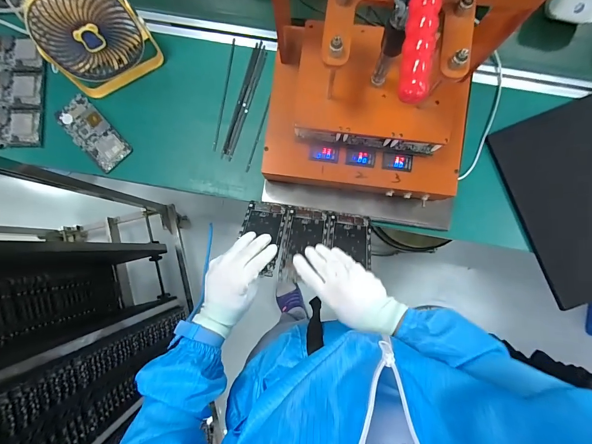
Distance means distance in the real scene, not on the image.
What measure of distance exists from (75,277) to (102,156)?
0.521 metres

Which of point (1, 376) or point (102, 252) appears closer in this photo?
point (1, 376)

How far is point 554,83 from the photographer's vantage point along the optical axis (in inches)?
24.77

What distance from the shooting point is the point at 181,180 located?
1.985 ft

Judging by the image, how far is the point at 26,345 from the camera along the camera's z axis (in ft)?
2.305

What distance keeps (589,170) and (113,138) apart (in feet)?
2.906

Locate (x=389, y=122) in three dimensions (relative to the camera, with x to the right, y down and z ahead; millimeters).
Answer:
(133, -141, 450)

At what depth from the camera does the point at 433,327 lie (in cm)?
38.9

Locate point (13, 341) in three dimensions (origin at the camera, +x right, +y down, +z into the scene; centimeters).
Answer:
(-62.3, 26.4, 67.5)

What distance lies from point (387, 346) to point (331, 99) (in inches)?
13.28

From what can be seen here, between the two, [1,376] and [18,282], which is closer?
[1,376]

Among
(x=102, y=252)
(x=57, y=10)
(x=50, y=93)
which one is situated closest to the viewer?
(x=57, y=10)

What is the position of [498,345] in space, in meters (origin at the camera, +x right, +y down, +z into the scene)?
(0.248, 0.152, 0.376)

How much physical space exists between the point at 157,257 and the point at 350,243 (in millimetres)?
894

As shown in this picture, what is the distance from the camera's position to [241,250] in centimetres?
48.1

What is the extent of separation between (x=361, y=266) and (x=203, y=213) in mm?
992

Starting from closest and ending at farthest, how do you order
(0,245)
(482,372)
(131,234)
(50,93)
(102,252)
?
1. (482,372)
2. (50,93)
3. (0,245)
4. (102,252)
5. (131,234)

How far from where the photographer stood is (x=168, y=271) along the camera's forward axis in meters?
1.266

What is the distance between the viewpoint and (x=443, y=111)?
0.451m

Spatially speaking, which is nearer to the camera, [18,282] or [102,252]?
[18,282]

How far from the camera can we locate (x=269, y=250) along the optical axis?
0.489m

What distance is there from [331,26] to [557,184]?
20.13 inches

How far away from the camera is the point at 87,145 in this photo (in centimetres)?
59.5
